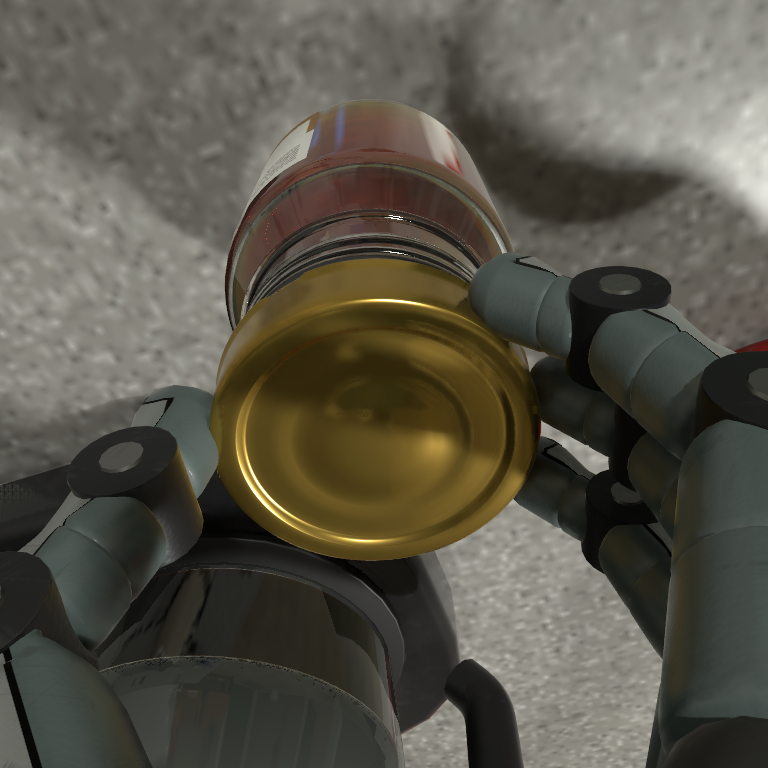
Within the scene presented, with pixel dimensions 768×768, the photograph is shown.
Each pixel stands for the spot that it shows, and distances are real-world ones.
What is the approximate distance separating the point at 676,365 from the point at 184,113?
0.17 metres

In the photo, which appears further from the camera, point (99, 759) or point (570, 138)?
point (570, 138)

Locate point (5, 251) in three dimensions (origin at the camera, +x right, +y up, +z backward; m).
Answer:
(-0.122, 0.043, -0.218)

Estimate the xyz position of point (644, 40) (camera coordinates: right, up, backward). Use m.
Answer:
(0.072, 0.096, -0.188)

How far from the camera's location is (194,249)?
0.717 ft

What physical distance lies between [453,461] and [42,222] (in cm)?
16.4

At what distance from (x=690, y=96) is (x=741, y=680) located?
19.5cm

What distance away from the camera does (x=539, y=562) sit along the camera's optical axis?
0.993ft

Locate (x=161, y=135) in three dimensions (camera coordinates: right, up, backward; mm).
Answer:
(-66, 73, -199)

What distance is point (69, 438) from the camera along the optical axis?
259 millimetres

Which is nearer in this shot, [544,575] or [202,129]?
[202,129]

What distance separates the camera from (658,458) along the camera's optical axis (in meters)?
0.09

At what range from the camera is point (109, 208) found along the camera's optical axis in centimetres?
21.1

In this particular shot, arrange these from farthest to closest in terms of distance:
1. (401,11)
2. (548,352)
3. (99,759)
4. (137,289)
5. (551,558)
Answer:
1. (551,558)
2. (137,289)
3. (401,11)
4. (548,352)
5. (99,759)

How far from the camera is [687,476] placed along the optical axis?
0.07 metres

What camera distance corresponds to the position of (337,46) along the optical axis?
187mm

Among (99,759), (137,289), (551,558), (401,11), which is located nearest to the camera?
(99,759)

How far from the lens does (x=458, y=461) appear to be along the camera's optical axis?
0.396 ft

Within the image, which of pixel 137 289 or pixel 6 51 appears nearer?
pixel 6 51

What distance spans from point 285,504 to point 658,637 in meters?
0.07

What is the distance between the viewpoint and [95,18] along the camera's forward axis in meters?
0.18

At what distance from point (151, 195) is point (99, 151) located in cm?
1.9

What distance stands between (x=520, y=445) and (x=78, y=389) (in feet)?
0.62
